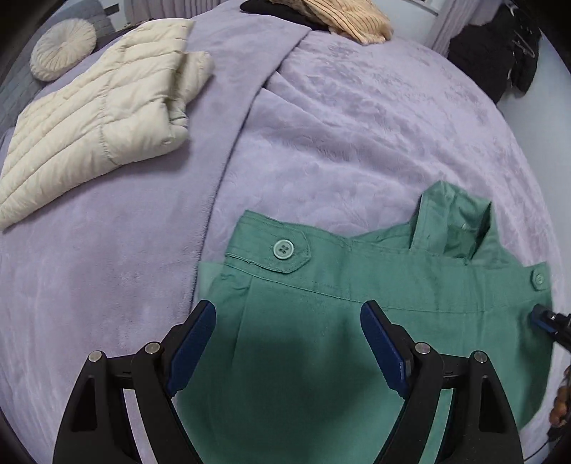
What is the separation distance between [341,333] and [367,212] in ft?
0.353

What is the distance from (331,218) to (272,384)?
14.1 cm

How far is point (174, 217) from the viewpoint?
0.538ft

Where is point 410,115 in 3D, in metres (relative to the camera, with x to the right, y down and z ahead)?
(0.192, -0.201, 0.265)

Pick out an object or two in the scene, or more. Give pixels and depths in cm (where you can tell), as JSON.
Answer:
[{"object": "green garment", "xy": [321, 321], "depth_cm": 15.2}, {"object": "tan ribbed garment", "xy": [346, 18]}, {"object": "cream puffer jacket", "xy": [96, 110]}, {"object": "purple blanket", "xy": [106, 285], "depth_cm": 13.4}, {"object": "round cushion", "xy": [62, 48]}]

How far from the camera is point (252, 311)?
149mm

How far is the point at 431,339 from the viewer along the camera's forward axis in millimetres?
147

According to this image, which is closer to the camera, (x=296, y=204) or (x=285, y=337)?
(x=285, y=337)

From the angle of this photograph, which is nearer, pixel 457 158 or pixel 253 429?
pixel 253 429

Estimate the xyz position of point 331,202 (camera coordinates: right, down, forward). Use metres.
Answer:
(0.039, -0.037, 0.195)

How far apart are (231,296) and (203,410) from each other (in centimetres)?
9.0

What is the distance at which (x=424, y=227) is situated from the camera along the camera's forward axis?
174mm

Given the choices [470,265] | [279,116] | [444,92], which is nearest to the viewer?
[470,265]

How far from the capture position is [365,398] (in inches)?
5.09

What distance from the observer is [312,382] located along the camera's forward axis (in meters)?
0.133

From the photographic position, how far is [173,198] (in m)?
0.168

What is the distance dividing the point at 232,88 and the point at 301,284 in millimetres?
256

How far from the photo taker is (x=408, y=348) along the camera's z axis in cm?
7.3
